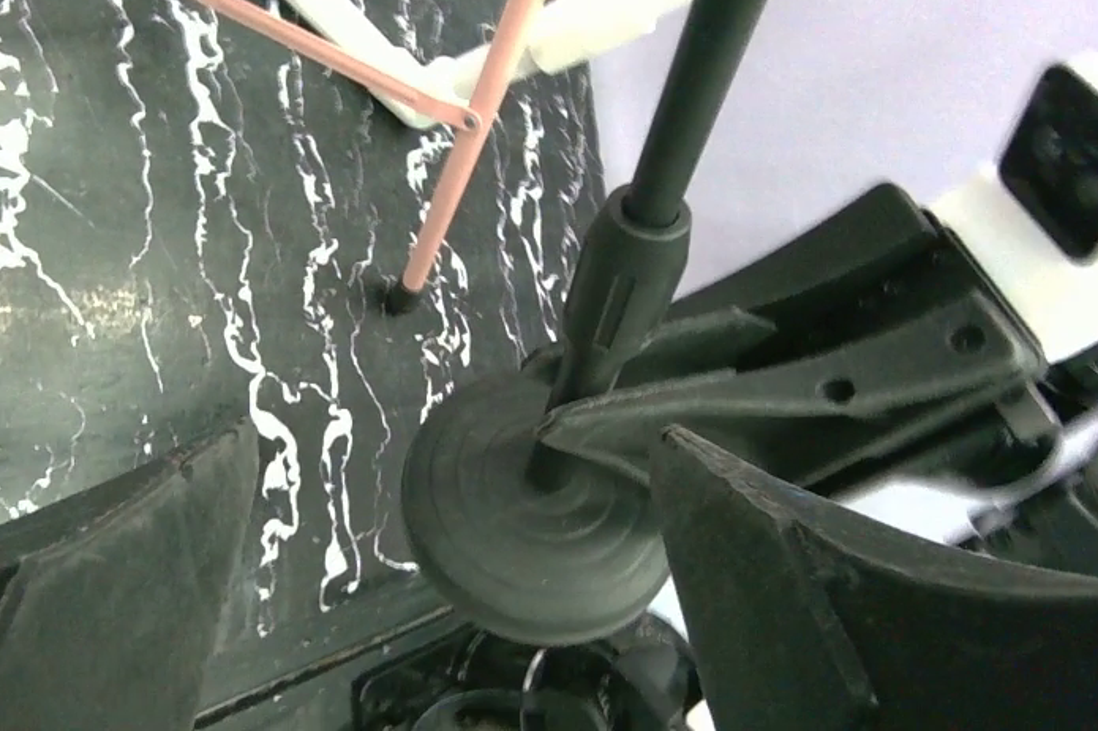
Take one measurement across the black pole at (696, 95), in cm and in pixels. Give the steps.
Real size ≈ 1.1 cm
Edges: (665, 83), (720, 105)
Size in pixels = √((720 - 665)² + (105 - 83)²) = 59 px
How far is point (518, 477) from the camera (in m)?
0.243
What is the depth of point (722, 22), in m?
0.112
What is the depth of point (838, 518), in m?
0.093
